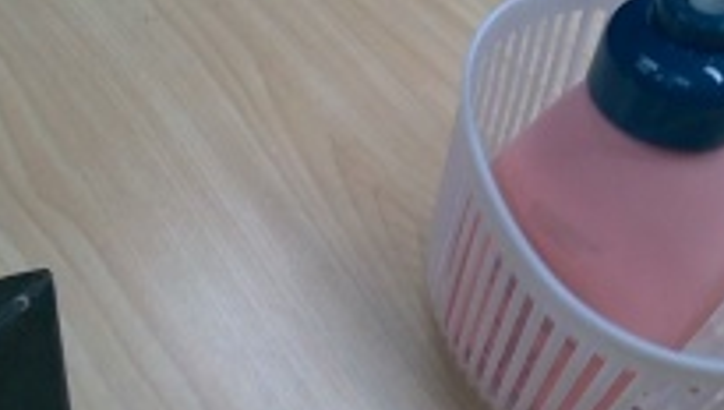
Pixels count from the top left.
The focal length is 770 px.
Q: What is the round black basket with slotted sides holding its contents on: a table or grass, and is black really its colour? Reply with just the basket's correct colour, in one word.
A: White
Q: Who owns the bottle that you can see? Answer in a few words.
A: Can't tell from the photo.
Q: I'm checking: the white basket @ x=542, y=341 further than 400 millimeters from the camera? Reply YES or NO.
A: NO
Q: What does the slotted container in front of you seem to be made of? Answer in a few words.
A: Probably plastic.
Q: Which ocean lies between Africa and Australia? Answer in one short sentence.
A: The Indian Ocean lies between Africa and Australia.
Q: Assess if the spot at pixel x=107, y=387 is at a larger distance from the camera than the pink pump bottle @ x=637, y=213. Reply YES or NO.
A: YES
